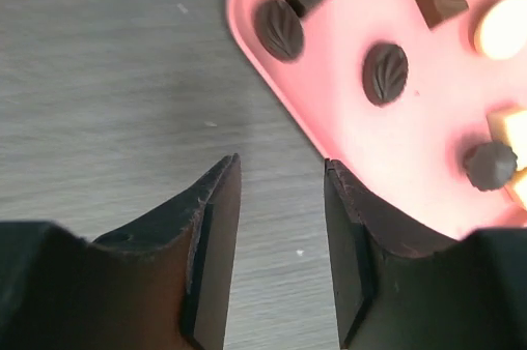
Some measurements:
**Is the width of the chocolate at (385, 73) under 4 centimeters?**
Yes

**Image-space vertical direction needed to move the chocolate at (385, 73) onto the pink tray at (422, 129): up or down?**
down

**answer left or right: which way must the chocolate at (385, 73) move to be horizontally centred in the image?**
left

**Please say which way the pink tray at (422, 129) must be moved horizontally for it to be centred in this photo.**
left

